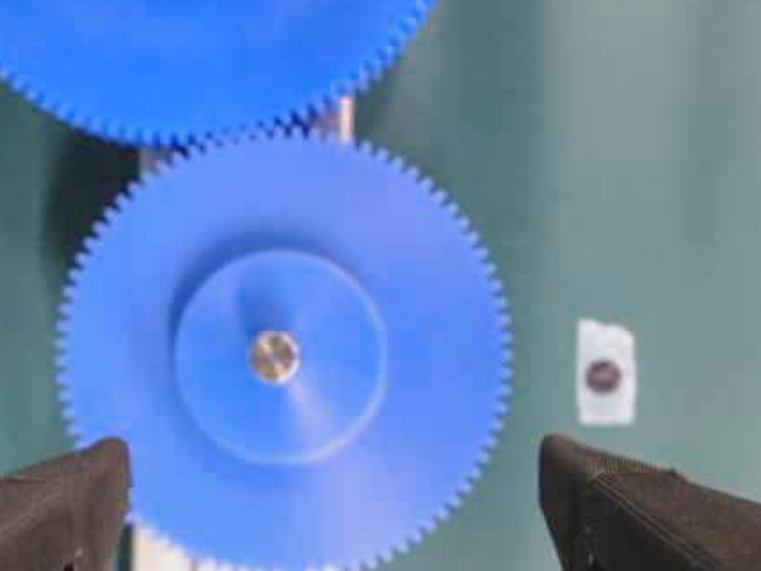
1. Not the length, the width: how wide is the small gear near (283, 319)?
12.2 centimetres.
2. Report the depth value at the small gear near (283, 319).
29.2 centimetres.
